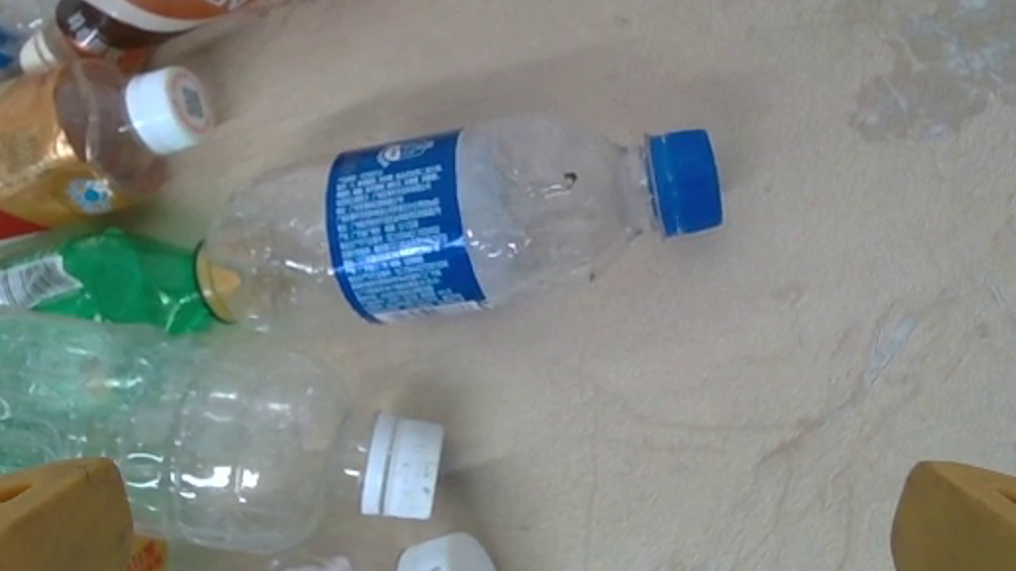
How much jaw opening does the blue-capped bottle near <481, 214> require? Approx. 5.3 cm
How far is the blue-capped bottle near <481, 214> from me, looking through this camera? Approx. 21.7 cm
